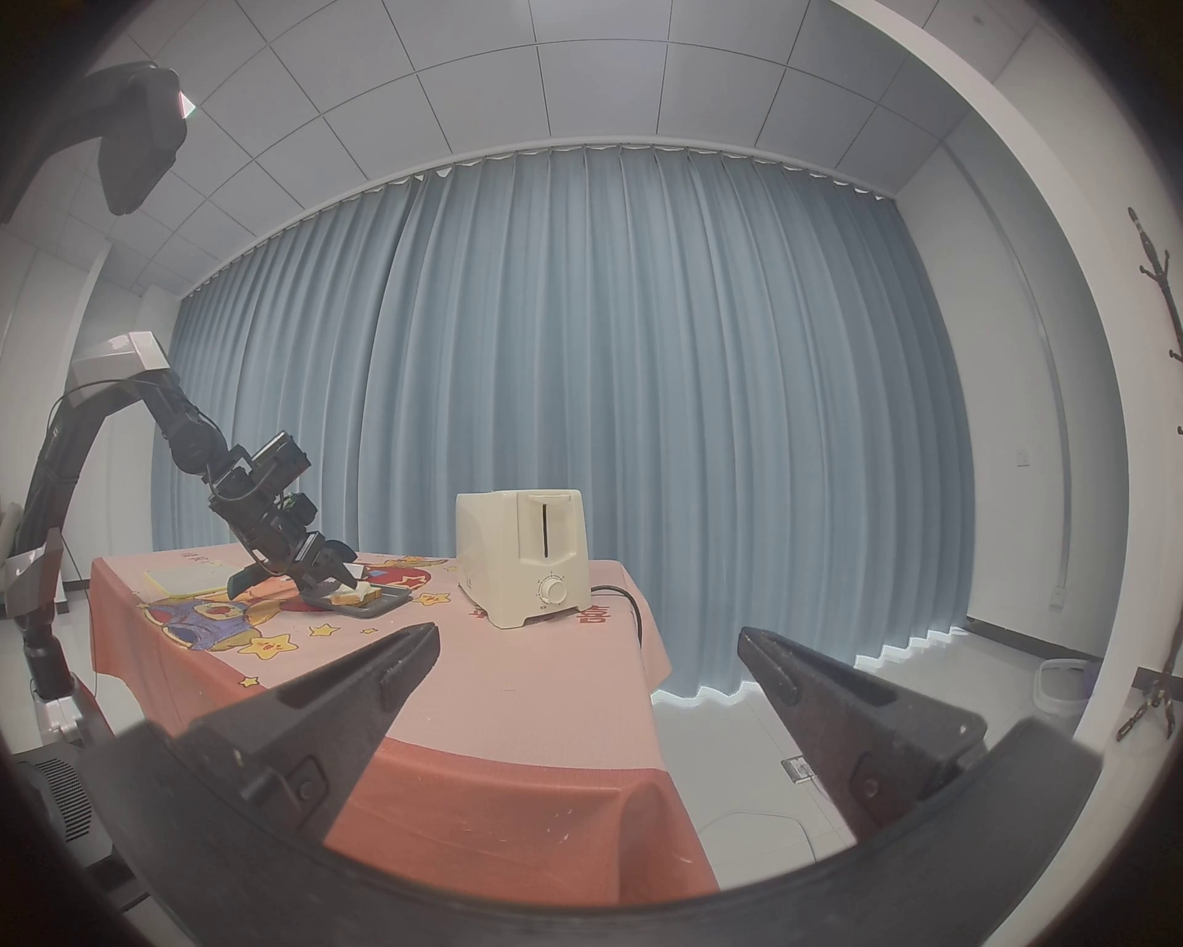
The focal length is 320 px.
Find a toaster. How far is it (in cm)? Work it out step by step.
Position in the image: (519, 541)
Endpoints: (517, 490), (527, 618)
Apparent size = √((527 − 517)² + (618 − 490)²) = 128 px
True size ≈ 15.3 cm
Depth = focal length × true size / apparent size = 320 × 15.3 / 128 = 38.2 cm
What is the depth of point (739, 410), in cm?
123.5
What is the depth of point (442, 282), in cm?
134.0
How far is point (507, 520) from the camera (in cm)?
36.1
